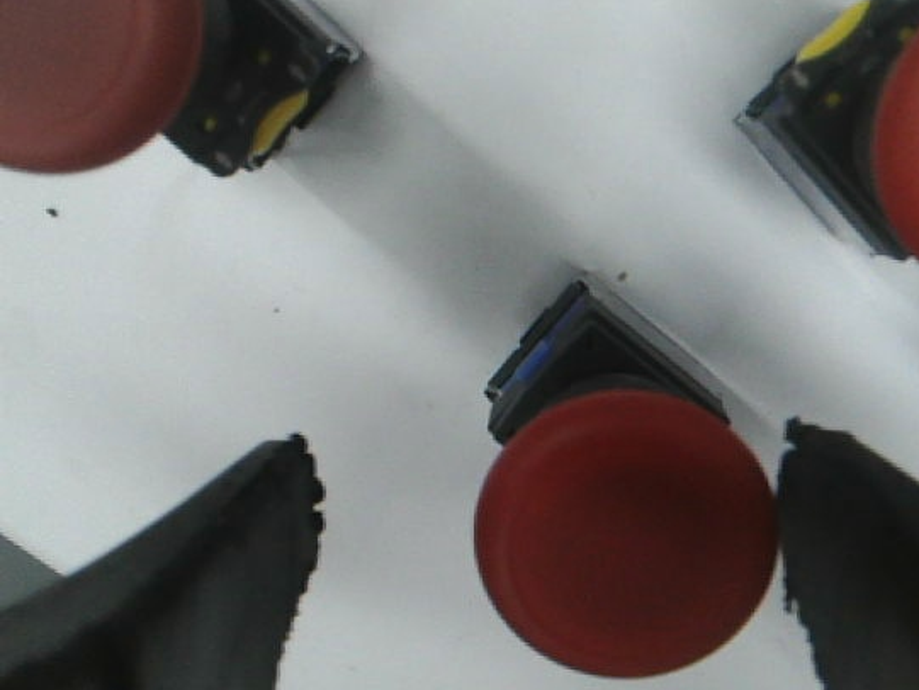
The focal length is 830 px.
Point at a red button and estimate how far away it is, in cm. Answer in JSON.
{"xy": [629, 536], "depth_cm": 10.3}
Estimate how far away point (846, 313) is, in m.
0.173
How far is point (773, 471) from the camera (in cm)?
18.1
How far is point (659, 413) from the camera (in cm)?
10.2
